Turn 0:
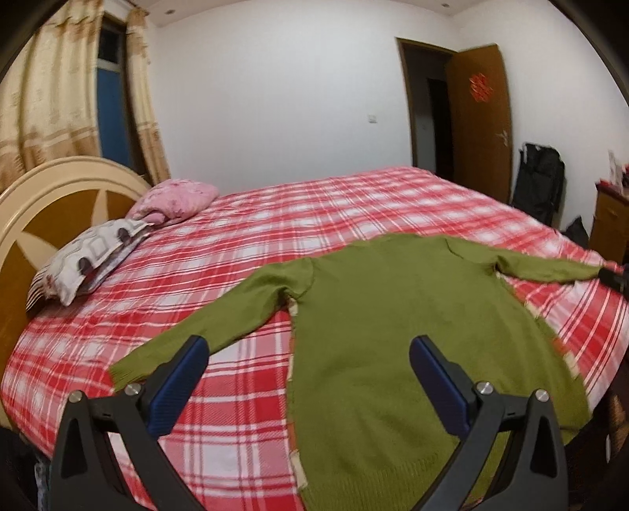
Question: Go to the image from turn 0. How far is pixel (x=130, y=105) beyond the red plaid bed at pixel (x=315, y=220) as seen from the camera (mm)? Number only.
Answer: 331

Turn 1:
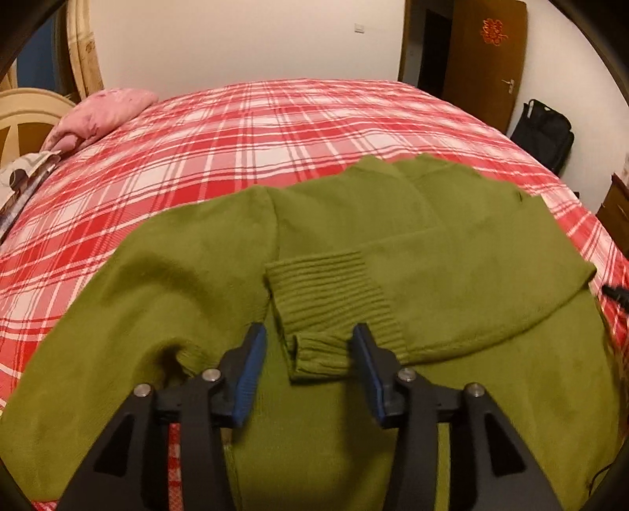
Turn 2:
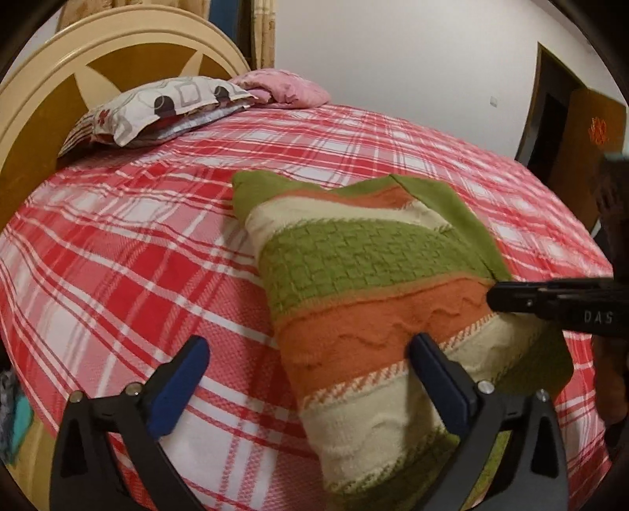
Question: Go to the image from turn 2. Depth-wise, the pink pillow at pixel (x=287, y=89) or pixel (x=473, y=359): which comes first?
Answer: pixel (x=473, y=359)

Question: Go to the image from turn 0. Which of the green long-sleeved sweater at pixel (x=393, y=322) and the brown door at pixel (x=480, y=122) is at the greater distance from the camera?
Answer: brown door

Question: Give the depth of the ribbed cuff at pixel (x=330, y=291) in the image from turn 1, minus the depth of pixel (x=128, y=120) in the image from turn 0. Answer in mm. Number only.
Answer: -1011

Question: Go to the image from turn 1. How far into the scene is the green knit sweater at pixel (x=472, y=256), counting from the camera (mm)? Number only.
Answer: 158

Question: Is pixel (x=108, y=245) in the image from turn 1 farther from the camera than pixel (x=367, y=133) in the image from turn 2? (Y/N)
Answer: N

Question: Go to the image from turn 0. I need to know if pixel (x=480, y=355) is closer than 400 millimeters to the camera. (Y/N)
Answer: Y

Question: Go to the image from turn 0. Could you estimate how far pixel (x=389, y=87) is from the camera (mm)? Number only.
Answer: 1830

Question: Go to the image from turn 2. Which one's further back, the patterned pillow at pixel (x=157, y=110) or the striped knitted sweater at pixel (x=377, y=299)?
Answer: patterned pillow

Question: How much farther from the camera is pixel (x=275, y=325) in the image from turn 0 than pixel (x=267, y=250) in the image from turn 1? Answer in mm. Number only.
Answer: 202

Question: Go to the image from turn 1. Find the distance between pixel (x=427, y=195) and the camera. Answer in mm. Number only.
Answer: 210

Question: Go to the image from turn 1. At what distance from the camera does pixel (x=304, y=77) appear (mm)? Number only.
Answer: 1460

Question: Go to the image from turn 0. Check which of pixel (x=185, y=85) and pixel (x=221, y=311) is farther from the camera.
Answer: pixel (x=185, y=85)

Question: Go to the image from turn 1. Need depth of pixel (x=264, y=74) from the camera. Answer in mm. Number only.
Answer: 1353

